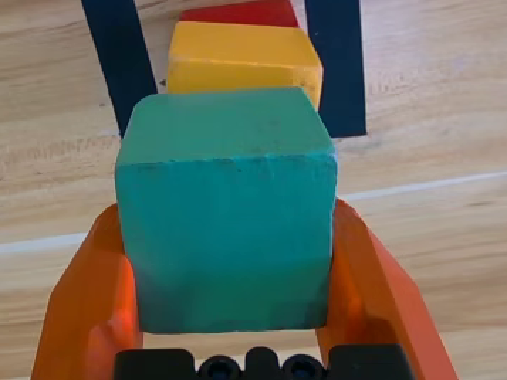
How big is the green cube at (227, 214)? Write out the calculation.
Real span ≈ 5.3 cm
Endpoints: (223, 91), (231, 331)
Apparent span = sqrt((231 - 223)^2 + (331 - 91)^2) = 240 px
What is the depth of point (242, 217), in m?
0.104
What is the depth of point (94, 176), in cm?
25.0
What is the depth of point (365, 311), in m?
0.097
